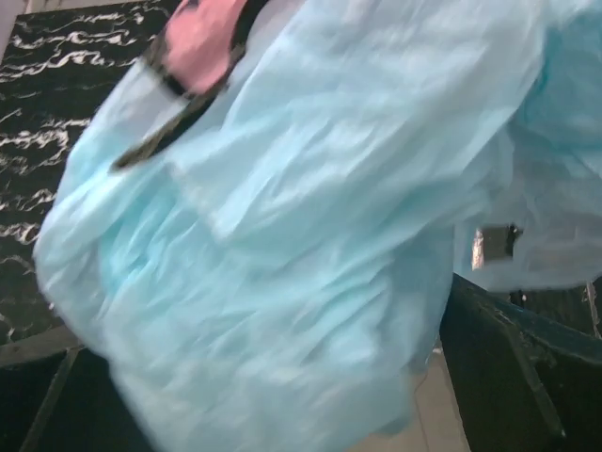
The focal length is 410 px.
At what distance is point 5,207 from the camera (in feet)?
1.874

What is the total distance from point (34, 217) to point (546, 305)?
2.063ft

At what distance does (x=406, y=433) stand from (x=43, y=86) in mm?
683

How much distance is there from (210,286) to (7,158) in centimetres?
66.8

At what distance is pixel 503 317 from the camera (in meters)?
0.094

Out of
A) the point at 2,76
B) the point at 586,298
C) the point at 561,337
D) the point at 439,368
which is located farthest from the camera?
the point at 2,76

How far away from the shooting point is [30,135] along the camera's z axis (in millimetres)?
606

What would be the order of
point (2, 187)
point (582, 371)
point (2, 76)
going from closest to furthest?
point (582, 371) < point (2, 187) < point (2, 76)

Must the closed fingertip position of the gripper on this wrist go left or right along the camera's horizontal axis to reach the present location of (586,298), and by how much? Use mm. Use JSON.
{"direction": "right", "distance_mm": 278}

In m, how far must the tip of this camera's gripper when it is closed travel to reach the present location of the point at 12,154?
0.626

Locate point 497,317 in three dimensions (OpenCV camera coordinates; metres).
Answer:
(0.048, 0.022, 0.096)

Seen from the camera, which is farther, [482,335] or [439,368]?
[439,368]

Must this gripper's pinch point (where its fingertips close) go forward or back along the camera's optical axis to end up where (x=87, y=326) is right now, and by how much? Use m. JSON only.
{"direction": "back", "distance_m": 0.068}

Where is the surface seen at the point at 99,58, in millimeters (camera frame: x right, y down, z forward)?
(-303, -252, 628)

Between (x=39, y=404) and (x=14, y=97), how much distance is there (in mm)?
728

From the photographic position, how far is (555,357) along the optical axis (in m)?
0.070

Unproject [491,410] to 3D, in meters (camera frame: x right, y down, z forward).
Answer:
(0.046, 0.045, 0.096)

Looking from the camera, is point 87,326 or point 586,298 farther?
point 586,298

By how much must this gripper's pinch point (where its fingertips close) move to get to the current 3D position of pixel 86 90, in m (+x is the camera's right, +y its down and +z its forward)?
(-0.320, -0.217, 0.463)

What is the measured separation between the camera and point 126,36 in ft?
2.074

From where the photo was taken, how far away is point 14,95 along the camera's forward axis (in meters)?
0.638

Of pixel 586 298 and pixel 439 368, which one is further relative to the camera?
pixel 586 298

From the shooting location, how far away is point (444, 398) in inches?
13.48

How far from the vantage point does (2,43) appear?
68.2 cm

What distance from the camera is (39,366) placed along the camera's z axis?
0.066 metres

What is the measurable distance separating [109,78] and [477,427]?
0.659 meters

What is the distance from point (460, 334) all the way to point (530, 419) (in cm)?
4.0
